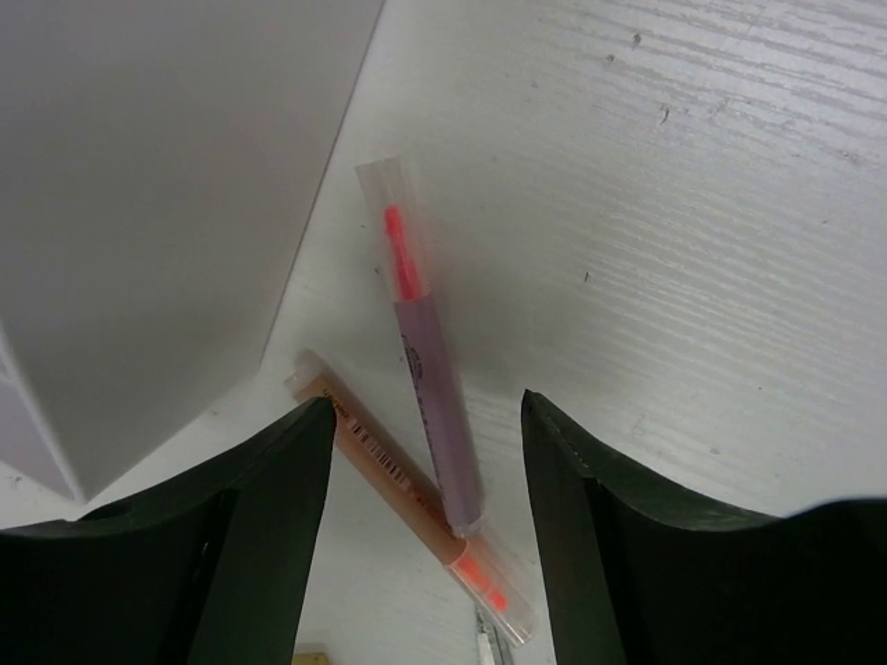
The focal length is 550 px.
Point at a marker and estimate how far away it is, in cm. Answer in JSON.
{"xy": [390, 200], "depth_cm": 15.3}
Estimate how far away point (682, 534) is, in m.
0.049
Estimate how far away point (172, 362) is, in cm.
12.2
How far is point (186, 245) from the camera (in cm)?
10.6
